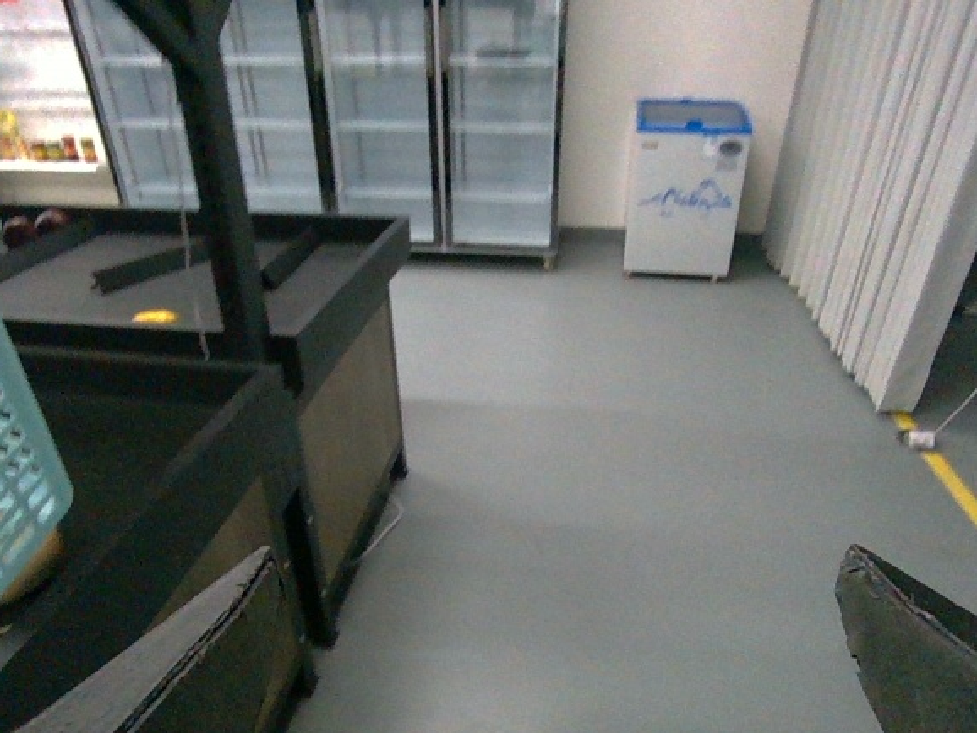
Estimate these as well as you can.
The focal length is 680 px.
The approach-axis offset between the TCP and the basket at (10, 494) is twenty-four centimetres.
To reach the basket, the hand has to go left.
